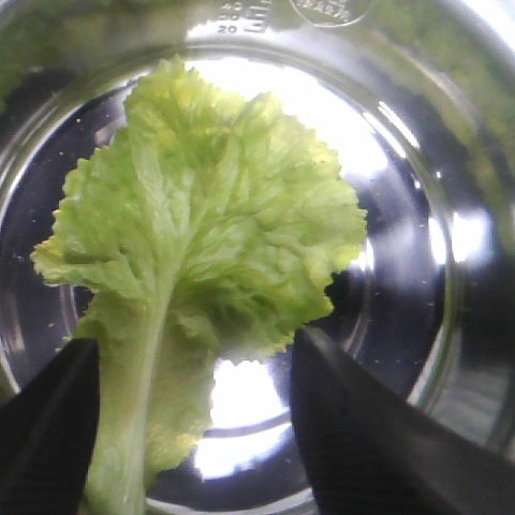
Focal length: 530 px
Determine the lateral and vertical displacement of the end effector required to align it with the lettuce in the gripper's own frame. Use cm. Use signs: + is left and down.
[-0.6, -0.2]
fingertips to the lettuce, forward component along the gripper's axis only, in cm?
8.6
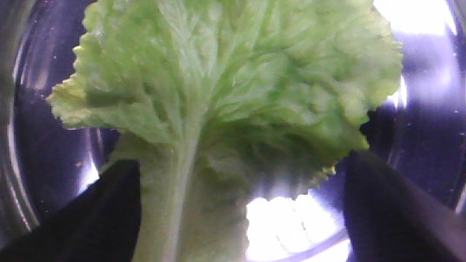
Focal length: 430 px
Determine the lateral and vertical displacement of the end effector required to align it with the lettuce located at column 237, row 59 in the gripper's own frame. Use cm. Count left and down as positive.
[0.1, -2.6]
fingertips to the lettuce located at column 237, row 59, forward component along the gripper's axis only, in cm?
3.1
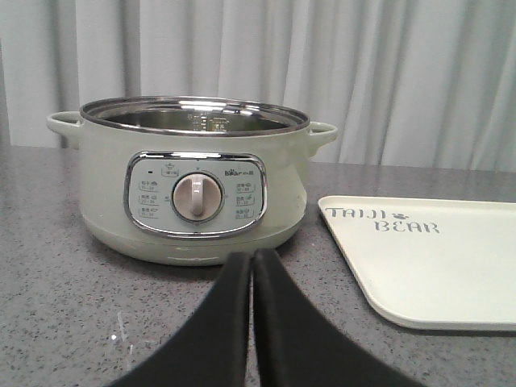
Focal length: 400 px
fingertips to the tray, forward component along the gripper's axis only, in cm?
24.5
